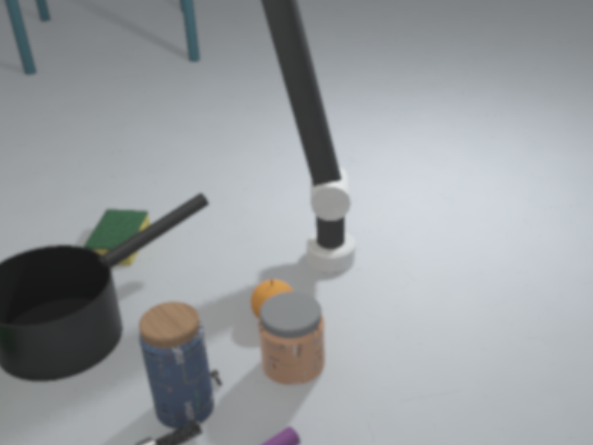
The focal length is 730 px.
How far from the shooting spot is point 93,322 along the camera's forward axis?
93.7 centimetres

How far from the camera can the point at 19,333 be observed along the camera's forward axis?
0.899 meters

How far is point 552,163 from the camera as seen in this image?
1372 mm

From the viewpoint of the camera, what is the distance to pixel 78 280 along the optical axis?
106.2 cm

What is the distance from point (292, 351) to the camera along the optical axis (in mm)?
882

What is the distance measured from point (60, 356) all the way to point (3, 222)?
1.373ft

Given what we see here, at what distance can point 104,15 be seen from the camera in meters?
2.133

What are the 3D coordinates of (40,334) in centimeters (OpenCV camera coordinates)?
(-30.7, 13.6, 90.2)

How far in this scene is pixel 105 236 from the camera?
115.5 cm

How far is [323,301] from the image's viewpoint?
1.058 metres

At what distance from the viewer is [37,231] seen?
123.5 centimetres

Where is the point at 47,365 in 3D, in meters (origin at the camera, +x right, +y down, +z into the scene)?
(-0.309, 0.179, 0.932)

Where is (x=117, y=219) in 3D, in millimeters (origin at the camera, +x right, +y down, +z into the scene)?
(-283, -4, 1193)
